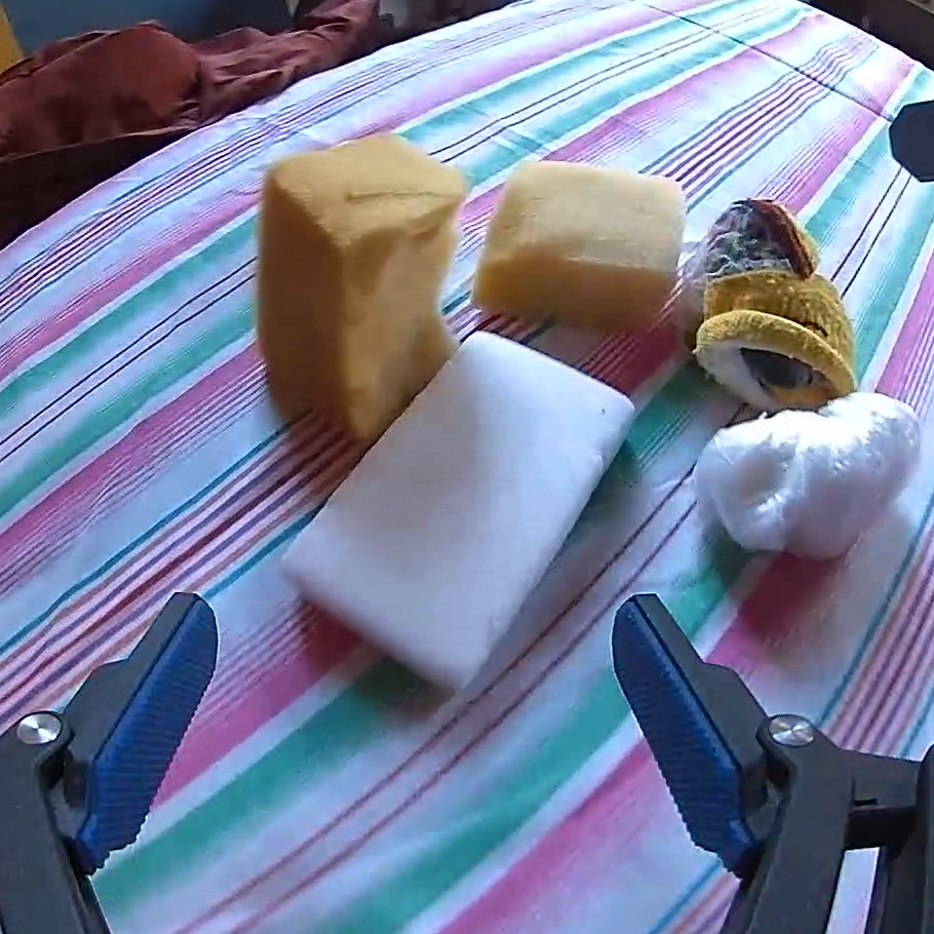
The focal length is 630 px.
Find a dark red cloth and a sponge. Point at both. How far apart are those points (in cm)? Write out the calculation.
Dark red cloth: at (93, 102), depth: about 35.6 cm
Sponge: at (355, 231), depth: about 14.6 cm
Difference in the image plane: about 27.4 cm
Depth difference = 35.6 - 14.6 = 21.0 cm
Straight-line distance = sqrt(difference in the image plane^2 + depth difference^2) = sqrt(27.4^2 + 21.0^2) = 34.5 cm
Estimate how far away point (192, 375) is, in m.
0.219
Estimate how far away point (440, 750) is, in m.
0.144
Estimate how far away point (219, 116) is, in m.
0.351
